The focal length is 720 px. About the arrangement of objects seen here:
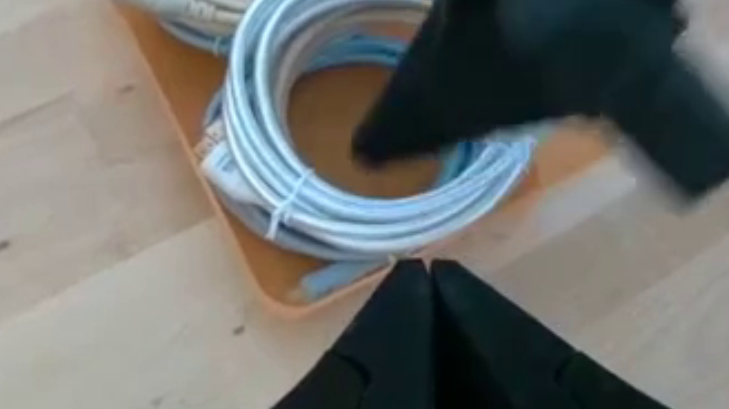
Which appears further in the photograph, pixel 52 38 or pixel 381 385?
pixel 52 38

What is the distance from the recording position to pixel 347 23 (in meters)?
0.347

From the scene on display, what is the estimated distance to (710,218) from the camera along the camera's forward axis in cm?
40.4

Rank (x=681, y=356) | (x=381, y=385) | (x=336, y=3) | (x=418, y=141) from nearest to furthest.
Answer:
(x=381, y=385) < (x=418, y=141) < (x=336, y=3) < (x=681, y=356)

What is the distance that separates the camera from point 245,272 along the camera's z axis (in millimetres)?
339

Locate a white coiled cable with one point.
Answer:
(310,185)

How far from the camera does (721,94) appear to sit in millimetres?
137

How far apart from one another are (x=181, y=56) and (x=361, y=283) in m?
0.154

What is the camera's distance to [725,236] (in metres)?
0.402

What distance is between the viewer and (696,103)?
0.137m

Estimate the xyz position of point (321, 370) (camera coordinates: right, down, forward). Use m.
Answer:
(-0.004, 0.016, 0.072)

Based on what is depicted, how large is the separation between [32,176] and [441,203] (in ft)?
0.667

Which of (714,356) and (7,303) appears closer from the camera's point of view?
(7,303)

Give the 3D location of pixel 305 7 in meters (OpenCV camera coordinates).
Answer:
(-0.028, -0.092, 0.332)

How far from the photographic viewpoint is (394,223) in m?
0.305

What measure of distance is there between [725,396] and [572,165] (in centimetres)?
14.0

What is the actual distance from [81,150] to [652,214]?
307mm

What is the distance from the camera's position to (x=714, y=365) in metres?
0.376
